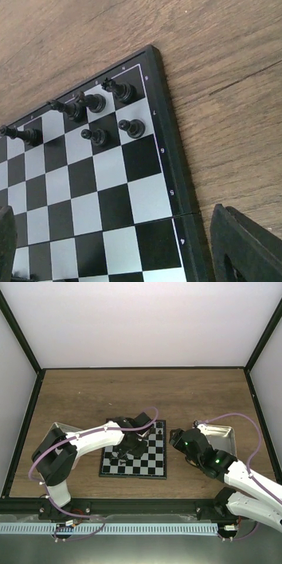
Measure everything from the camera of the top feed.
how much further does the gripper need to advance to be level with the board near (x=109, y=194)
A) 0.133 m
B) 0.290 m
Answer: A
